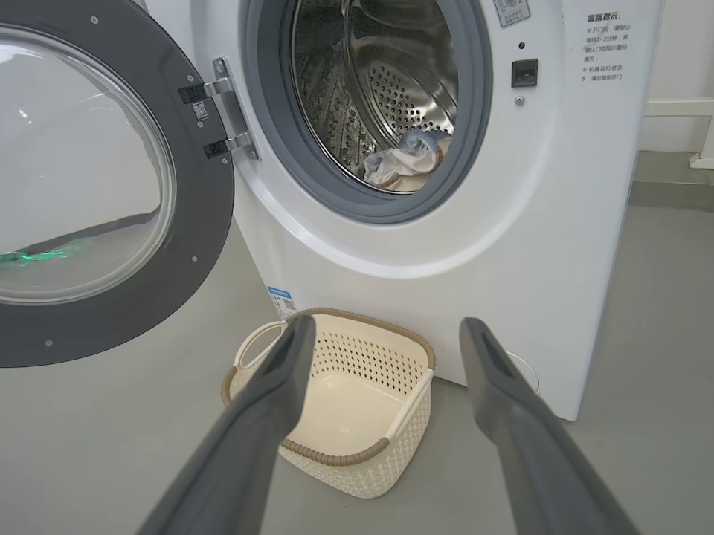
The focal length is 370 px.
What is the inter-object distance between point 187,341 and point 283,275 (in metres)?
0.343

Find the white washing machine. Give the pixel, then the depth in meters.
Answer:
[494,245], 0.386 meters

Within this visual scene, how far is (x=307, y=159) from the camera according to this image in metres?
0.529

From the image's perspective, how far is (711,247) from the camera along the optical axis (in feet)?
2.367

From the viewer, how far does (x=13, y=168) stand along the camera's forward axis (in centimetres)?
36.9

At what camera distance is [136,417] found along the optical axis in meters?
0.684

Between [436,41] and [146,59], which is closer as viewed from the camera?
[146,59]

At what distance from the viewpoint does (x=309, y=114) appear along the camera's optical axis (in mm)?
550

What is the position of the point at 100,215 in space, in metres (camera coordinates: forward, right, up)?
(0.437, -0.300, 0.061)

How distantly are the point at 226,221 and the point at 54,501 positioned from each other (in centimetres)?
51.9

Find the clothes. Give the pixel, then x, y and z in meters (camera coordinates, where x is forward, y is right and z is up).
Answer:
(406, 160), at (0.520, 0.072, 0.154)

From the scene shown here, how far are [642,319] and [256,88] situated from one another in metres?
0.721

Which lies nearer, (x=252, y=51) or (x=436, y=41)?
(x=252, y=51)

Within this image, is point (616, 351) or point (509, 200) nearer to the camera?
point (509, 200)

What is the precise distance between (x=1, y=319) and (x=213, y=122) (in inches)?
13.03

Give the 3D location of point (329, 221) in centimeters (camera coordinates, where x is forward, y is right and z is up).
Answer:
(54.2, -4.0, 6.8)

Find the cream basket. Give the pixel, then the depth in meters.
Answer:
(338, 401), 0.613 meters

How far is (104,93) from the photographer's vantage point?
0.398 metres

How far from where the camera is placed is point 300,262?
610 mm

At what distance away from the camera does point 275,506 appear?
18.84 inches
